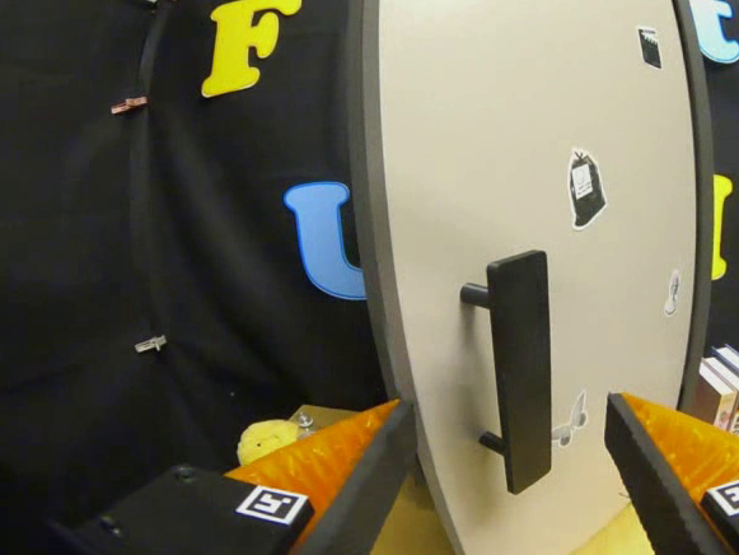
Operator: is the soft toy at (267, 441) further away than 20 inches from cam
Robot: yes
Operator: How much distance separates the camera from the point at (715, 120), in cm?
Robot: Depth: 66.6 centimeters.
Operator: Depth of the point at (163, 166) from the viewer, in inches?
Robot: Estimated at 36.2 inches.
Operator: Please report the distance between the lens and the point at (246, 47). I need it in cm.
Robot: Looks like 81.1 centimeters.
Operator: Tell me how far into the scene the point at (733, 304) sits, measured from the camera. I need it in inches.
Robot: I'd say 31.4 inches.
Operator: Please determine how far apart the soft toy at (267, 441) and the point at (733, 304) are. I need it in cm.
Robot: That's roughly 118.3 centimeters.
